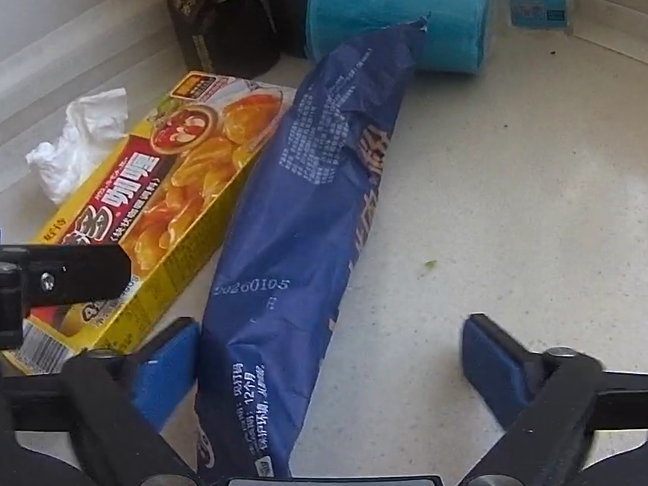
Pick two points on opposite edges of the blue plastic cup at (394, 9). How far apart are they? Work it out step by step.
True size: about 8.3 cm
Endpoints: (308, 1), (488, 18)
Size in pixels = sqrt((488 - 308)^2 + (18 - 1)^2) = 181 px
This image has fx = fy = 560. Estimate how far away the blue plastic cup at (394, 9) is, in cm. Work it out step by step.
Distance from the camera = focal length * true size / size in pixels = 560 * 8.3 / 181 = 25.7 cm
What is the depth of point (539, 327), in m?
0.160
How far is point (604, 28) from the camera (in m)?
0.271
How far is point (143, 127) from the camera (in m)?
0.242
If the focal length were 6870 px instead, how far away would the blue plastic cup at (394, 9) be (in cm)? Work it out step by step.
Distance from the camera = focal length * true size / size in pixels = 6870 * 8.3 / 181 = 315.0 cm
